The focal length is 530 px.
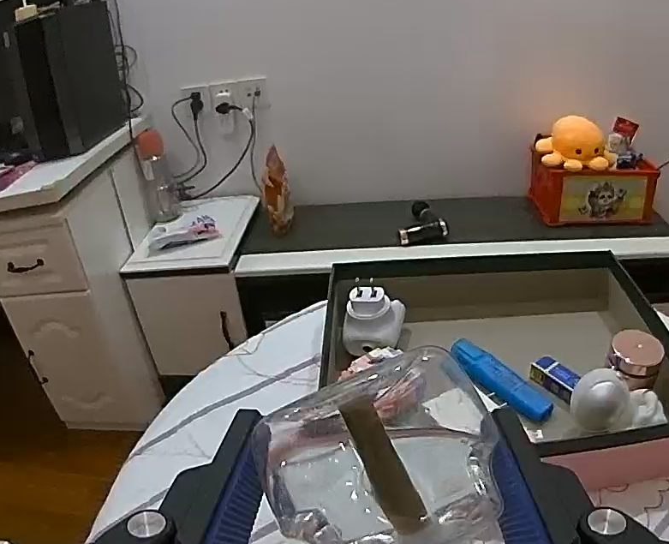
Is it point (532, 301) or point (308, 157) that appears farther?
point (308, 157)

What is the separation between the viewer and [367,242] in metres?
1.304

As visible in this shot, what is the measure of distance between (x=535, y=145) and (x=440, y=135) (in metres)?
0.269

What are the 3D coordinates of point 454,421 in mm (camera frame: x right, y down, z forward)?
(25, 32, 107)

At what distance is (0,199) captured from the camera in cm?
98.7

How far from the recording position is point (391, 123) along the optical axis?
4.627 ft

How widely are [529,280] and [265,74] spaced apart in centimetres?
109.6

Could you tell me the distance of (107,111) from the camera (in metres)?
1.259

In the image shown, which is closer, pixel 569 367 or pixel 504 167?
pixel 569 367

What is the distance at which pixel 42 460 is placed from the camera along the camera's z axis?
127.1 cm

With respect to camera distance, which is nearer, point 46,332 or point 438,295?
point 438,295

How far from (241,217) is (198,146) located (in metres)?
0.260

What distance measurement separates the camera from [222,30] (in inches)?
51.21

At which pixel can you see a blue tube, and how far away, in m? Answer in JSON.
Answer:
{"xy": [498, 377], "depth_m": 0.397}

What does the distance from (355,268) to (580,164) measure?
0.960 m

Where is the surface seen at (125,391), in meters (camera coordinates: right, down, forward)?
(-0.545, 0.306, 1.271)

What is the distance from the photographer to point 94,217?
114.3 centimetres

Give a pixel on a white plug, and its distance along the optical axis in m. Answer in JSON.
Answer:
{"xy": [371, 312], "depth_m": 0.440}

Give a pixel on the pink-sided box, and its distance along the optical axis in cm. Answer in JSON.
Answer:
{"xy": [640, 453], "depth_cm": 29.0}

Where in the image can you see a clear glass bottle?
(383, 483)

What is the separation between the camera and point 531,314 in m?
0.485
